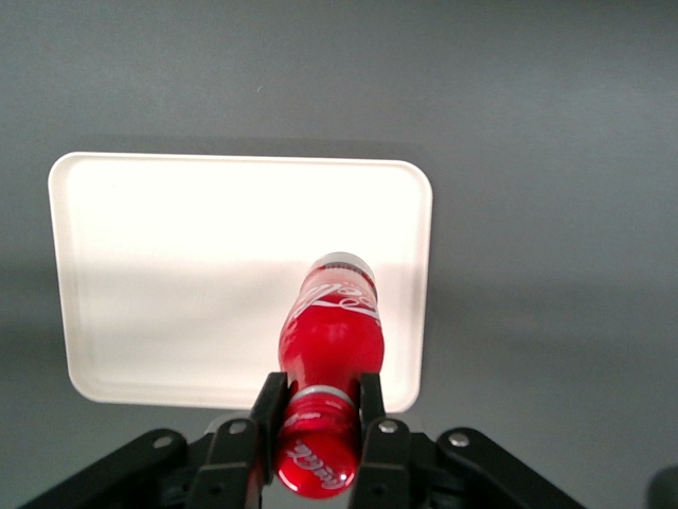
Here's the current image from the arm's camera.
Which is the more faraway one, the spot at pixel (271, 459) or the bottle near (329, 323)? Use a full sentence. From the camera's viewpoint, the farther of the spot at pixel (271, 459) and the bottle near (329, 323) is the bottle near (329, 323).
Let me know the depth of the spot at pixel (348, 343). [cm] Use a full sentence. Looking through the camera, the spot at pixel (348, 343) is about 18.1 centimeters away.
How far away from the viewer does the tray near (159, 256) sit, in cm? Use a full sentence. Seen from the camera, the tray near (159, 256) lies at a depth of 41.9 centimeters.
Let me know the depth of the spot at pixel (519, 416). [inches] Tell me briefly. The depth of the spot at pixel (519, 416) is 17.6 inches.
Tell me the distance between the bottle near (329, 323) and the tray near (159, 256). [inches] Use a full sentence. The estimated distance from the tray near (159, 256) to the bottle near (329, 323) is 11.6 inches.
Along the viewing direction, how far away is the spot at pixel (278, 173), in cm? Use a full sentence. From where the picture was taken, the spot at pixel (278, 173) is about 40.4 centimeters away.
